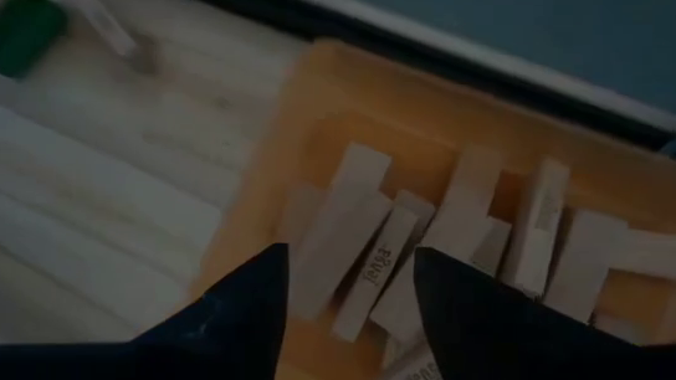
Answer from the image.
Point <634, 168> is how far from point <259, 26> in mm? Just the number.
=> 243
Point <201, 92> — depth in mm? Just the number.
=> 281
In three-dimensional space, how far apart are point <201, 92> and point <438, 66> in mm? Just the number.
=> 161
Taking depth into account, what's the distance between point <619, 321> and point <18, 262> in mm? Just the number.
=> 382
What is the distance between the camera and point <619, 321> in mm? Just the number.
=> 228
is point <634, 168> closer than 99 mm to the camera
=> Nope
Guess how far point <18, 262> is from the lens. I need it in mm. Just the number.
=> 269
